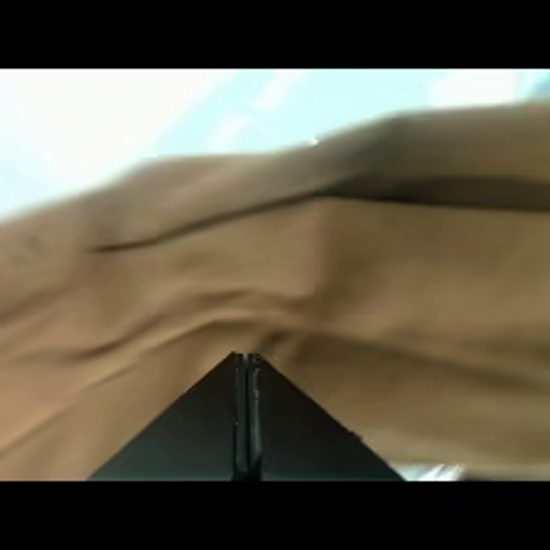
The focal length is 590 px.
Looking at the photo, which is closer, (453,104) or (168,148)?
(168,148)

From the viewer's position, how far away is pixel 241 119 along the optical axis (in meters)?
0.25

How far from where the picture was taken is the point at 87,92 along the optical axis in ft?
0.67

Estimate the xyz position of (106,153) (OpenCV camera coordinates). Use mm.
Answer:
(-54, -47, 212)

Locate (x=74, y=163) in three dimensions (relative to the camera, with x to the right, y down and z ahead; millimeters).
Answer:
(-63, -42, 206)

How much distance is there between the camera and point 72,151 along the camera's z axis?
20.5 centimetres

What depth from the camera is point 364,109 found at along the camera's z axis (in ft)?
0.96

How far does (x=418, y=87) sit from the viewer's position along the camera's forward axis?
317 millimetres

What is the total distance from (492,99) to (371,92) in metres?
0.12

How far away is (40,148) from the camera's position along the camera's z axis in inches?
7.79

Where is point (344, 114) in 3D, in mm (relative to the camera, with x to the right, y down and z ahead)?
(43, -83, 285)

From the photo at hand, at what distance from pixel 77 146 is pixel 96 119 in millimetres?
12

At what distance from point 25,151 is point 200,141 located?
6.9 centimetres

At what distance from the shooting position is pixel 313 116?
0.893 feet

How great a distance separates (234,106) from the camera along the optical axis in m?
0.24

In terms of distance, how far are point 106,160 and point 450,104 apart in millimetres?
216

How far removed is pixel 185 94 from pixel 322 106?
0.249 ft

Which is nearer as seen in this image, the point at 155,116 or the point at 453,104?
the point at 155,116

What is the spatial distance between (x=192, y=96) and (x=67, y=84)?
0.05 metres

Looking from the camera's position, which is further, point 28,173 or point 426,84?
point 426,84

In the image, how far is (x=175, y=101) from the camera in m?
0.23
